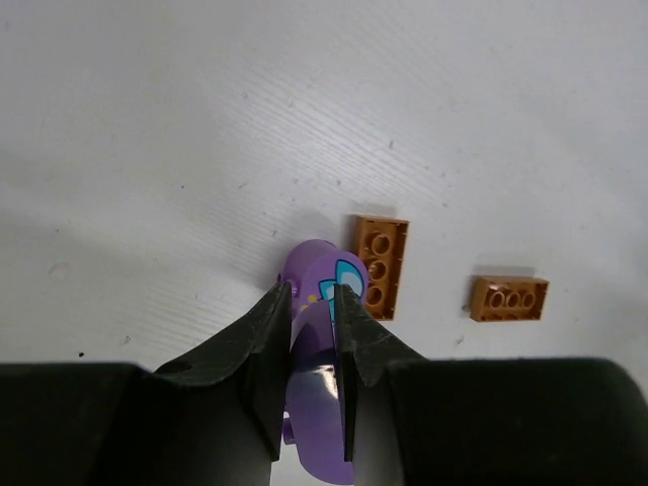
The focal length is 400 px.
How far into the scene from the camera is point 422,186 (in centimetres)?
25.2

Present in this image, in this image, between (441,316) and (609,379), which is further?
(441,316)

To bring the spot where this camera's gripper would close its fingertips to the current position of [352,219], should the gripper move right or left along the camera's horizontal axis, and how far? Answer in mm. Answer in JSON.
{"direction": "right", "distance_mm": 21}

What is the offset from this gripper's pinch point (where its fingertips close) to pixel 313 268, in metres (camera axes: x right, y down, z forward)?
(-0.001, -0.006, 0.049)

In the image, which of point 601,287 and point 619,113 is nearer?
point 619,113

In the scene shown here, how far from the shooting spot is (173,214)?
0.651 ft

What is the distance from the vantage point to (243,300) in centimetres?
22.2

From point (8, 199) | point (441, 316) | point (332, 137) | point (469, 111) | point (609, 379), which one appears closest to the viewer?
point (609, 379)

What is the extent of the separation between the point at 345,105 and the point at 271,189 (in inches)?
2.48

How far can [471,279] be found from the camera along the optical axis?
0.930 ft

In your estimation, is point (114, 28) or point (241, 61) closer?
point (114, 28)

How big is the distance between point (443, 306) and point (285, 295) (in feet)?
0.596

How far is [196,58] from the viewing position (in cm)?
18.8

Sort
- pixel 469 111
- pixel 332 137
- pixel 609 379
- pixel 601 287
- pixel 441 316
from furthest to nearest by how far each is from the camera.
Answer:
pixel 601 287 → pixel 441 316 → pixel 469 111 → pixel 332 137 → pixel 609 379

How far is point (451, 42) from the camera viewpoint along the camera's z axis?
0.781 ft

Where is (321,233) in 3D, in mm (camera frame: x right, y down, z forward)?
(-3, -9, 232)

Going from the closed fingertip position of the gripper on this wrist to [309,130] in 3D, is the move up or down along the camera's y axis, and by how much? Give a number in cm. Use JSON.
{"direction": "up", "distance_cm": 8.1}

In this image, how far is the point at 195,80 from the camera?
0.623 ft

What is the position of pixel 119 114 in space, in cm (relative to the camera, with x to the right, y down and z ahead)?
(-9.5, -6.2, 18.1)

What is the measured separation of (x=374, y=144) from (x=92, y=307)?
0.174 m

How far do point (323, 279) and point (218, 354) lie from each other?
121 millimetres

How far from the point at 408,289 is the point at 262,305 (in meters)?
0.166

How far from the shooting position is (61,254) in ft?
0.602

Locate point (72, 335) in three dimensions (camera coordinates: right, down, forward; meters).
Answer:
(-0.125, 0.043, 0.192)

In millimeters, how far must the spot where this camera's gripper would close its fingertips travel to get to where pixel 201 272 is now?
86

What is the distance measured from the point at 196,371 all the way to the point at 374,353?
0.113ft

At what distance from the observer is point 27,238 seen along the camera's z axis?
17.7cm
